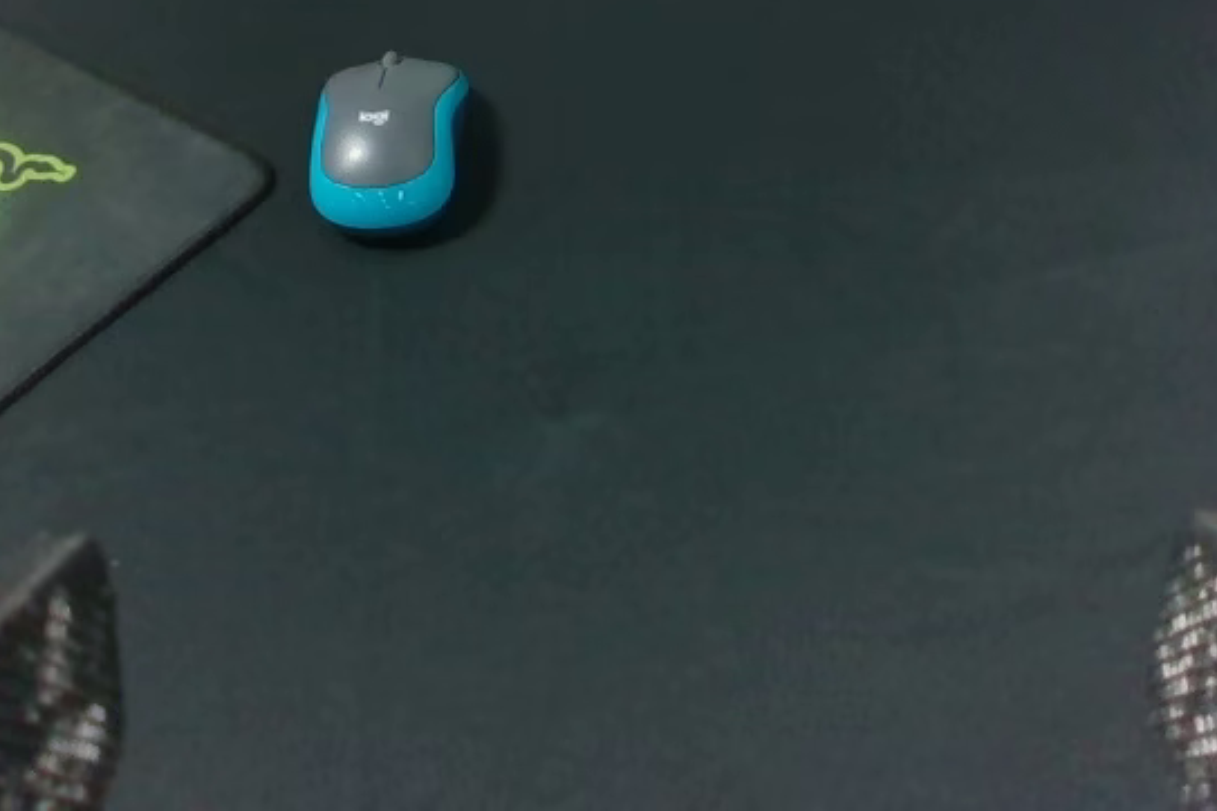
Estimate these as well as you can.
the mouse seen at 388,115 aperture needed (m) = 0.054
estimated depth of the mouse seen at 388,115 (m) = 0.502
